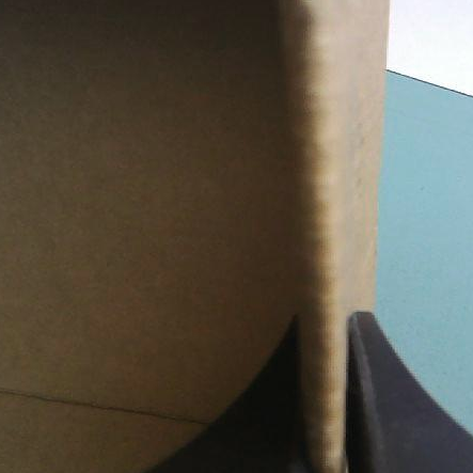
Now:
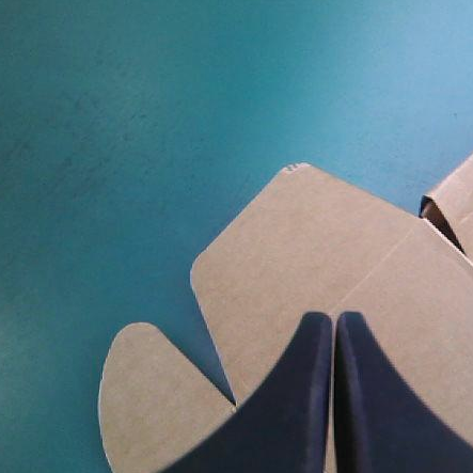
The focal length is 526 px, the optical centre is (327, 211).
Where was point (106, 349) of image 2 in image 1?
out of view
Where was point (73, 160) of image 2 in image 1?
out of view
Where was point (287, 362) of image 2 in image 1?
on the gripper
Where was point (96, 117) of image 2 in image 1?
out of view
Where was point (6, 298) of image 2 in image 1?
out of view
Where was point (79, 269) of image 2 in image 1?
out of view
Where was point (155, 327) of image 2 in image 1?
out of view
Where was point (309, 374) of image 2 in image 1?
on the gripper
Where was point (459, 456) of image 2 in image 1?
on the gripper
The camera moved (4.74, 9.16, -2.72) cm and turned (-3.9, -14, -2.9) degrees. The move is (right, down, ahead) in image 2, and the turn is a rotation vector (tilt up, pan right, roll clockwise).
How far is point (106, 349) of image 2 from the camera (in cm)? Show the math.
Same point in image 1: out of view, so can't triangulate
Estimated depth ~ 40.3 cm
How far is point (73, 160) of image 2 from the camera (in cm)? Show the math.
Same point in image 1: out of view, so can't triangulate
Estimated depth ~ 46.6 cm
